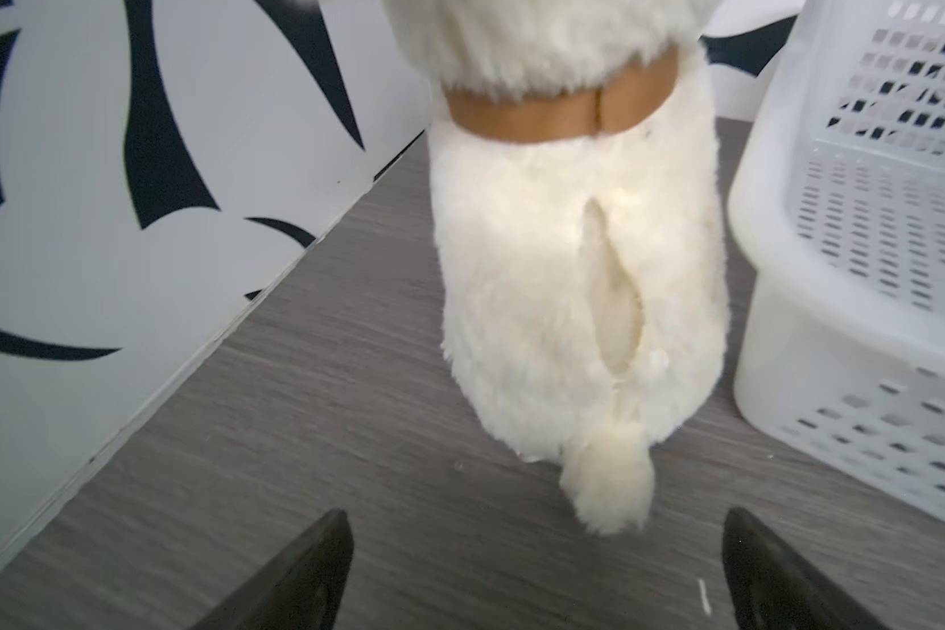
With 0.1 meters more along my pointing direction, would I still be short of the white basket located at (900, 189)?
1: No
2: Yes
=> 2
For alignment with the white basket, how should the TCP move across and up or down in its own frame?
1: 0.273 meters to the right, 0.039 meters down
2: 0.273 meters to the right, 0.039 meters up
3: 0.273 meters to the left, 0.039 meters down
4: 0.273 meters to the left, 0.039 meters up
=> 2
